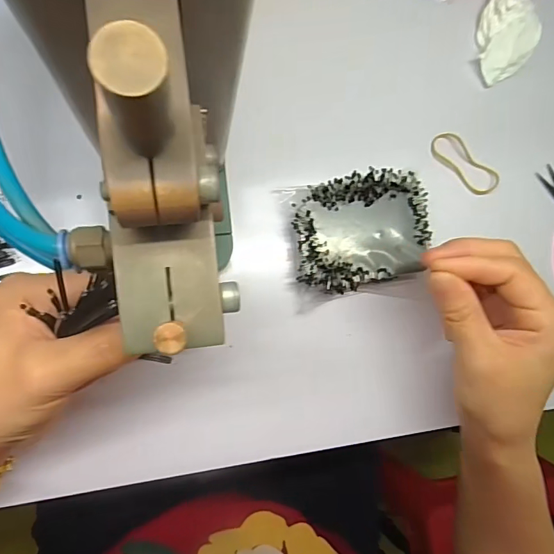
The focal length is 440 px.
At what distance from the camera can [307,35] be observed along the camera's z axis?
329 millimetres

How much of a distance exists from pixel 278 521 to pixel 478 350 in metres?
0.262

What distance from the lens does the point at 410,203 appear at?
297 millimetres

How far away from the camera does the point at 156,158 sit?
0.112m

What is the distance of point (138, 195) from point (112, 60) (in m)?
0.035

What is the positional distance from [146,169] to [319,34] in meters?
0.272

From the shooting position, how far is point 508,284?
237 mm

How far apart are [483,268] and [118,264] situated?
0.186 meters

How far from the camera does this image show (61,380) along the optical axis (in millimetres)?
181

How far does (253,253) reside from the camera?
11.72 inches

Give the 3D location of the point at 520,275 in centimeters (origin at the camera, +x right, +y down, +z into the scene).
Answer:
(12.6, 0.0, 23.4)

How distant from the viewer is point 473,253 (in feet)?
0.794

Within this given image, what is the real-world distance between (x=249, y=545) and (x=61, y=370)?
27.1 centimetres

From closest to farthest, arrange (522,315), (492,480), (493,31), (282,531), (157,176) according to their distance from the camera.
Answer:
1. (157,176)
2. (522,315)
3. (492,480)
4. (493,31)
5. (282,531)

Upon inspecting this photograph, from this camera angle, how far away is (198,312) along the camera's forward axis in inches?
5.16

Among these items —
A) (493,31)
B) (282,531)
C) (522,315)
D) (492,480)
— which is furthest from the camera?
(282,531)

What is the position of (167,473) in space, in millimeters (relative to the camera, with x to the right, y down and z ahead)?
(-73, 132, 286)

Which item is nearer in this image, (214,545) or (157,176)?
(157,176)

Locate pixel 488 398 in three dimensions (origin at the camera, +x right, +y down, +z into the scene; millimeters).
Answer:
(114, 66, 237)

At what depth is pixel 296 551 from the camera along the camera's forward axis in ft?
1.218

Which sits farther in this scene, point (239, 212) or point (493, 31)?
point (493, 31)

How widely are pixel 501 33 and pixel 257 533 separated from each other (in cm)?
43.3
